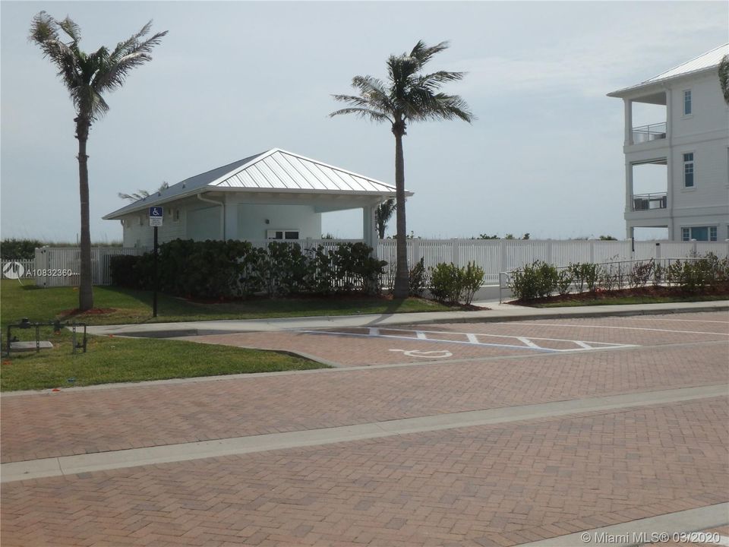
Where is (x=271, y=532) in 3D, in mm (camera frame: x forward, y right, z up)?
(5184, -648, -1802)

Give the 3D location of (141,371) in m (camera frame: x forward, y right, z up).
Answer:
(11.26, -3.37, -1.49)

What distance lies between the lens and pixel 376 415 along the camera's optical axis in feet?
28.7

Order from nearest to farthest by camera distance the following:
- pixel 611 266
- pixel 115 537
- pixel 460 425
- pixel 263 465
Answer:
1. pixel 115 537
2. pixel 263 465
3. pixel 460 425
4. pixel 611 266

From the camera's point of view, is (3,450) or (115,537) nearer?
(115,537)

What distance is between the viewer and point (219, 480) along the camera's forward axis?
638 cm

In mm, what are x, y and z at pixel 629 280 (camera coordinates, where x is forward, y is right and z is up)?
(27625, 9829, -268)

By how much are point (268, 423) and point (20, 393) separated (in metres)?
3.84

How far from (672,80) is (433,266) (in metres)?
21.6

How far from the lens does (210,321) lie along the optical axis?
18875mm

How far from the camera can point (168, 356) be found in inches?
495

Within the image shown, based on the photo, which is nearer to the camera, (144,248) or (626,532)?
(626,532)

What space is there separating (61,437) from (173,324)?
1086 centimetres

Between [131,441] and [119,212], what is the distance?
33345 millimetres

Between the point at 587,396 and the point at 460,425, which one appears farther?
the point at 587,396

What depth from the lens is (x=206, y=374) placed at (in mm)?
11180

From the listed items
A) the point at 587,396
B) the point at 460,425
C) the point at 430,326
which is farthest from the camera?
the point at 430,326

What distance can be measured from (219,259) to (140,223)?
17.8 meters

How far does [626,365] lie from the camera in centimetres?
1223

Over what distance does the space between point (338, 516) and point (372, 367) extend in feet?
21.9

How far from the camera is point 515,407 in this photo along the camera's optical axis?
913 cm

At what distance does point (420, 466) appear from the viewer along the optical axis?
6719 millimetres

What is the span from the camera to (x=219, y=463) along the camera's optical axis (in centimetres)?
693
